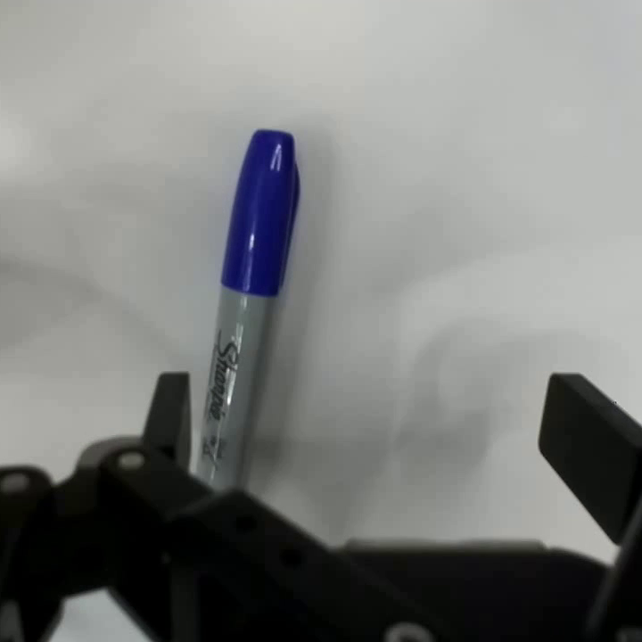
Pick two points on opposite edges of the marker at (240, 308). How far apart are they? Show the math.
True size ≈ 1.8 cm
Endpoints: (218, 304), (274, 314)
Apparent size = √((274 - 218)² + (314 - 304)²) = 57 px
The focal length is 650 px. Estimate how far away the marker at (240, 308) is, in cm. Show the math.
Distance from the camera = focal length · true size / apparent size = 650 · 1.8 / 57 = 20.5 cm
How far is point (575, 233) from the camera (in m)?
0.22
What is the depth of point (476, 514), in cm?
24.0
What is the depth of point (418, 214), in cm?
21.3
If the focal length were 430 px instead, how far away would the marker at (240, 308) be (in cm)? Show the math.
Distance from the camera = focal length · true size / apparent size = 430 · 1.8 / 57 = 13.6 cm
